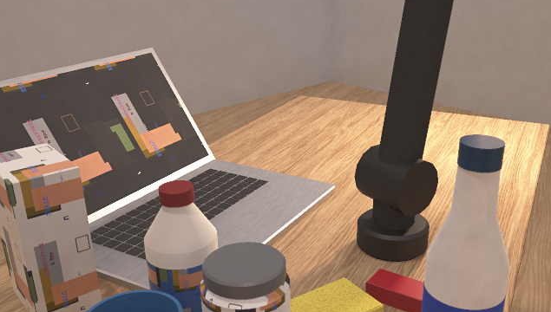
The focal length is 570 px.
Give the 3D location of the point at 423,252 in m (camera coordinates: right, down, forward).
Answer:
(0.181, 0.118, 0.679)

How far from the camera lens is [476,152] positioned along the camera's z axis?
367 millimetres

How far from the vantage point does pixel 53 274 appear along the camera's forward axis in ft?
1.854

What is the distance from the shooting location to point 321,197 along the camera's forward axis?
0.822 meters

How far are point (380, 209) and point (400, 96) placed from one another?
13.8 centimetres

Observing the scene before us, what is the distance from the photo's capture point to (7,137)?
728mm

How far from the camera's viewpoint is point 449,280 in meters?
0.391

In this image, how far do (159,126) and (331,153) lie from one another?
30.8 centimetres

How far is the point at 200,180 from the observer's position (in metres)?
0.887

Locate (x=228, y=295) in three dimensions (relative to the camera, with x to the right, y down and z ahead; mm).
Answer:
(-35, 106, 428)

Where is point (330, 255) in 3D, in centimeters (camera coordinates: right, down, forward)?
(6.7, 12.2, 68.9)

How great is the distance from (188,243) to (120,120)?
0.424m

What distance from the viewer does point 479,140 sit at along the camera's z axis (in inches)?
14.93

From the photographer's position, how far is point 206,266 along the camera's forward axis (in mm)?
448

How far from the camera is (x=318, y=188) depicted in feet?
2.784
